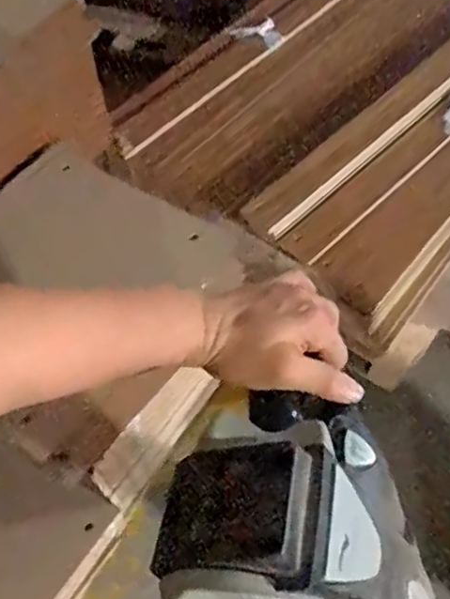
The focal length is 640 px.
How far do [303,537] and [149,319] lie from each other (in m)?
0.154

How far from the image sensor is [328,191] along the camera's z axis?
1384mm

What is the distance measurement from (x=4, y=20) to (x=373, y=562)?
0.992 meters

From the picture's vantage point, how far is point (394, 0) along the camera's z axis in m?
1.805

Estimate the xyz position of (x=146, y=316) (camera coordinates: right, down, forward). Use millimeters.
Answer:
(-46, 10, 376)

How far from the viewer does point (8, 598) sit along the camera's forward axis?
988mm

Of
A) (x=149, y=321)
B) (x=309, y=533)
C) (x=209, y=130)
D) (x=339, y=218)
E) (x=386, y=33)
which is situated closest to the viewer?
(x=309, y=533)

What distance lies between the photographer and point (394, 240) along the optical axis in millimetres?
1395

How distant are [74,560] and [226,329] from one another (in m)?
0.797

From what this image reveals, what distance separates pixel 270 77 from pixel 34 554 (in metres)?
1.219

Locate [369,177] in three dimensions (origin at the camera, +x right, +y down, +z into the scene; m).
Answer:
(0.315, -0.264, 1.418)

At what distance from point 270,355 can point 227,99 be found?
1.325 metres

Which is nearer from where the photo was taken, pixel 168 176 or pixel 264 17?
pixel 168 176

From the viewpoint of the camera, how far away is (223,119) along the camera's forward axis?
1.580 m

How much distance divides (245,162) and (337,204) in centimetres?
27.7

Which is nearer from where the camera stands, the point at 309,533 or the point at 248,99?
the point at 309,533

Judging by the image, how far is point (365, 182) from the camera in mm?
1416

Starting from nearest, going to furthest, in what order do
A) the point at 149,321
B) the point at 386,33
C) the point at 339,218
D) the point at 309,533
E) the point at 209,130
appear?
the point at 309,533 → the point at 149,321 → the point at 339,218 → the point at 209,130 → the point at 386,33

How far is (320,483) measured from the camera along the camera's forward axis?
0.308 metres

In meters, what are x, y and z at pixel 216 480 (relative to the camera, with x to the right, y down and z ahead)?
(-0.004, 0.092, 0.320)

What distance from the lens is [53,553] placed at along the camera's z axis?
1.023m

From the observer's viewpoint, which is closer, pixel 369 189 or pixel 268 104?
pixel 369 189

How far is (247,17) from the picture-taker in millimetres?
1806
